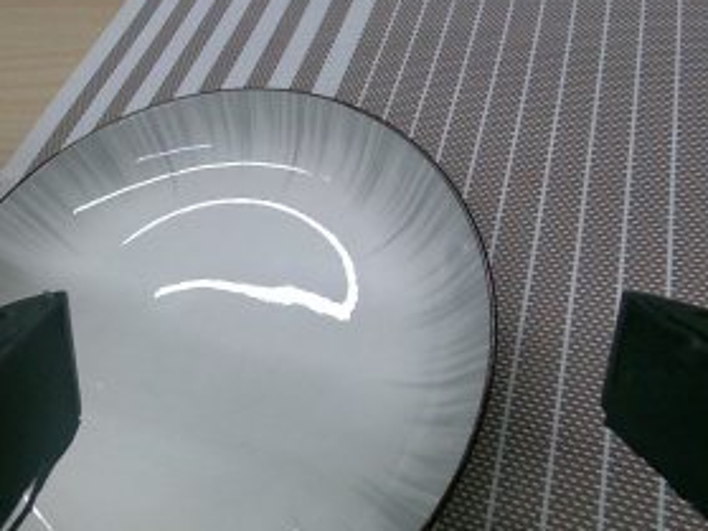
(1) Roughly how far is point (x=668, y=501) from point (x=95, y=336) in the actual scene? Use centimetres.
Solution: 18.1
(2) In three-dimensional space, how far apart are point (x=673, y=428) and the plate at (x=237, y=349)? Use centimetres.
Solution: 13.0
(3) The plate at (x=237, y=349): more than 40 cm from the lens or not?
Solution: nope
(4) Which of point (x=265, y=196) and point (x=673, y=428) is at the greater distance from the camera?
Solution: point (x=265, y=196)
